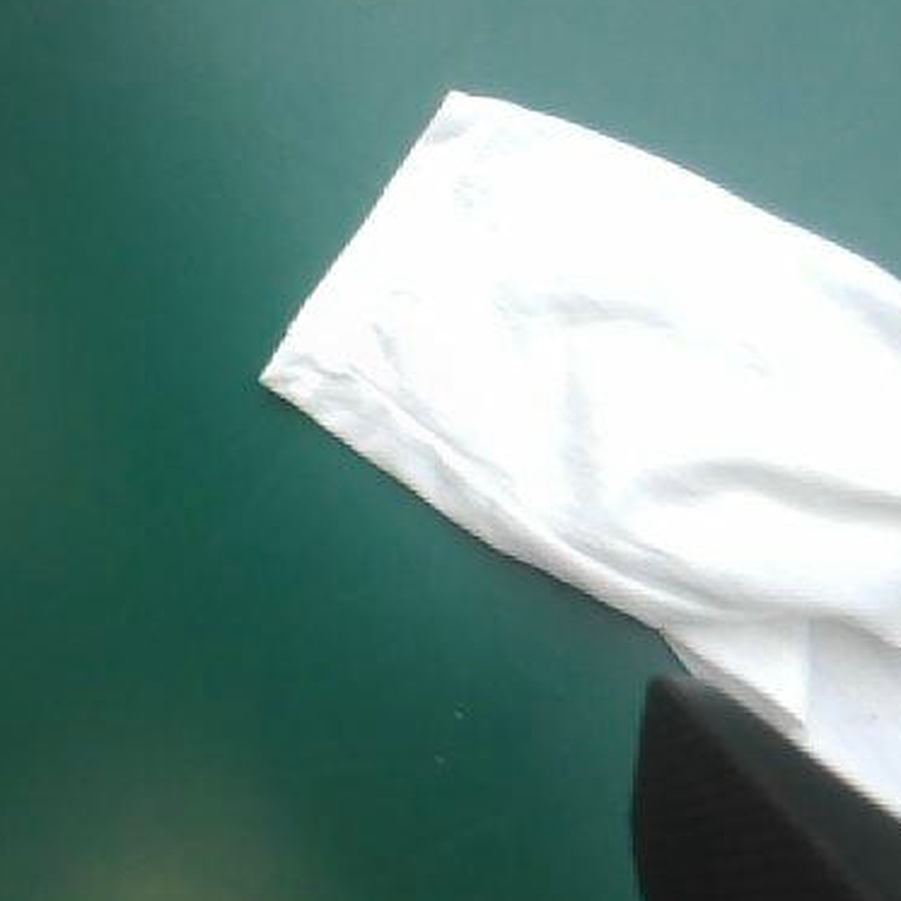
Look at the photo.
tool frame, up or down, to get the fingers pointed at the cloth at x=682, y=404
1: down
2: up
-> 1
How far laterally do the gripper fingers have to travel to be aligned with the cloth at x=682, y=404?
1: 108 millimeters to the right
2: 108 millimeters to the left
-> 1
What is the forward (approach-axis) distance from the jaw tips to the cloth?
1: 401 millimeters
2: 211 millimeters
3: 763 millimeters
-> 2
